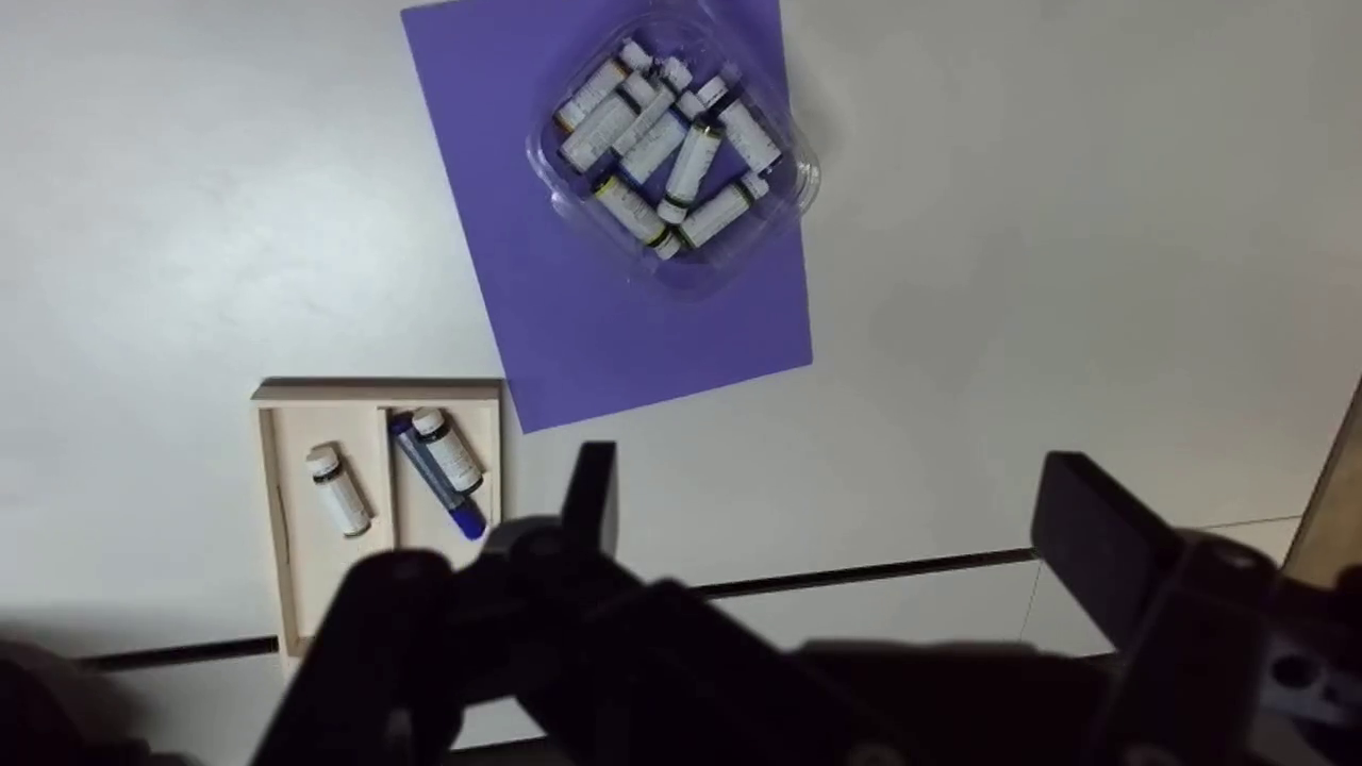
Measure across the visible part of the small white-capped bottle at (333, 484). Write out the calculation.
Physical span ≈ 8.0 cm
Opposite edges: (315, 447), (358, 534)
Span in pixels = sqrt((358 - 315)^2 + (534 - 447)^2) = 97 px
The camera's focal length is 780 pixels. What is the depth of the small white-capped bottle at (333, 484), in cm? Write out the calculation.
Depth = focal length * physical span / span in pixels = 780 * 8.0 / 97 = 64.3 cm
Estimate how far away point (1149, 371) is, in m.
0.779
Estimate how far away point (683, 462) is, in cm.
70.8
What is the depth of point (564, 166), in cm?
56.9
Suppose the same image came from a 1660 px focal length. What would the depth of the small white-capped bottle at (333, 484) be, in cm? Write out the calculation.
Depth = focal length * physical span / span in pixels = 1660 * 8.0 / 97 = 136.9 cm
